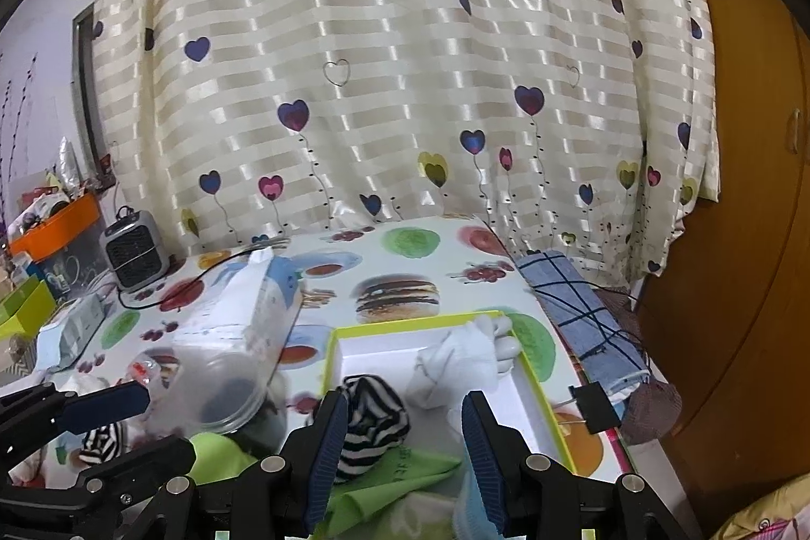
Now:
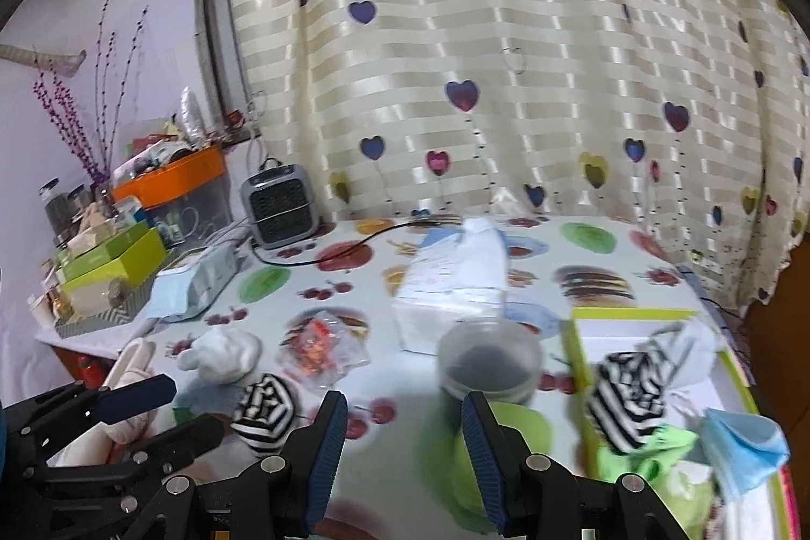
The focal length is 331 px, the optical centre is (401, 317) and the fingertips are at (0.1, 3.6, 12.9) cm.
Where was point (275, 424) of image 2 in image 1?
[106, 453]
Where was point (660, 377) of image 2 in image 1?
[391, 400]
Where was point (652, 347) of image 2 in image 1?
[417, 361]
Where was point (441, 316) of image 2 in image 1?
[206, 354]
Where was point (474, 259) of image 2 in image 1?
[230, 297]
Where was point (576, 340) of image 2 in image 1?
[332, 362]
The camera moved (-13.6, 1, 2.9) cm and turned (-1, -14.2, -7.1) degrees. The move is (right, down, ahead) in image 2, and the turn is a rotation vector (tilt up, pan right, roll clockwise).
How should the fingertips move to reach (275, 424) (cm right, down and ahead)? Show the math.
Same point in image 1: (106, 453)
Lens distortion: too large to triangulate
Depth by eye: about 22.2 cm
Right of the camera: about -9.3 cm
Down from the camera: about 7.9 cm
Offset = (right, down, depth) - fingertips = (-9.3, 7.9, 22.2) - (0.1, 3.6, 12.9) = (-9.4, 4.3, 9.3) cm
Would the fingertips close on that exact spot? no
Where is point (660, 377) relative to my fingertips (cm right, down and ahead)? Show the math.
Same point in image 1: (391, 400)
Lens distortion: too large to triangulate
Depth by eye: about 17.0 cm
Right of the camera: about 17.6 cm
Down from the camera: about 4.1 cm
Offset = (right, down, depth) - fingertips = (17.6, 4.1, 17.0) - (0.1, 3.6, 12.9) = (17.5, 0.5, 4.1) cm
Would the fingertips close on that exact spot? no
